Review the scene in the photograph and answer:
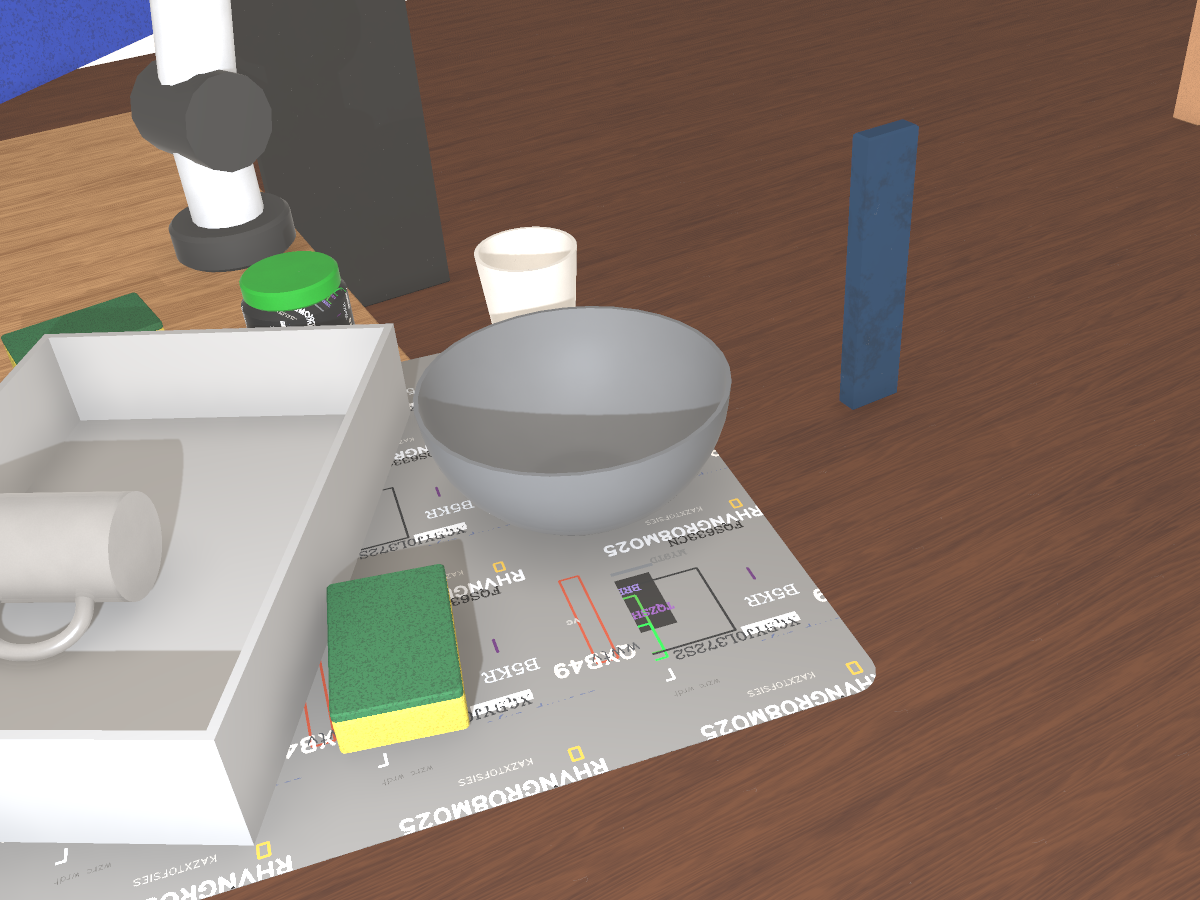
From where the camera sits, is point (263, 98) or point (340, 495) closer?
point (340, 495)

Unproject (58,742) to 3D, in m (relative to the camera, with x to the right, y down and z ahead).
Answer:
(-0.246, 0.133, 0.538)

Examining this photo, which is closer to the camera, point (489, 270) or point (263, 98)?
point (489, 270)

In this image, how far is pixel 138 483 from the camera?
2.712ft

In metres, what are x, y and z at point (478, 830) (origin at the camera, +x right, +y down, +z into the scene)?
(-0.162, 0.507, 1.582)

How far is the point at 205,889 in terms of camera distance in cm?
55.5

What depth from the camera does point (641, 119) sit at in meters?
3.77

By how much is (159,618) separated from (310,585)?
11.7 centimetres

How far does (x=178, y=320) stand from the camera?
3.387ft

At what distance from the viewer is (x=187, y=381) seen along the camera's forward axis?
0.87m

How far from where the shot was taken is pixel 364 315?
1.01m

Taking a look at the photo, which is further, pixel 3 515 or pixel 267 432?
pixel 267 432

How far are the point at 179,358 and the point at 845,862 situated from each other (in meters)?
1.06

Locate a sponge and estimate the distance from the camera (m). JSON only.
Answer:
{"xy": [393, 659], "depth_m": 0.627}

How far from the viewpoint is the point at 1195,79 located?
3344 millimetres

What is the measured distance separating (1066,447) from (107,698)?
1.91 m

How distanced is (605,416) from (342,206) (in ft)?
6.64

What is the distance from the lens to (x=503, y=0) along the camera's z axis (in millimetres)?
5088
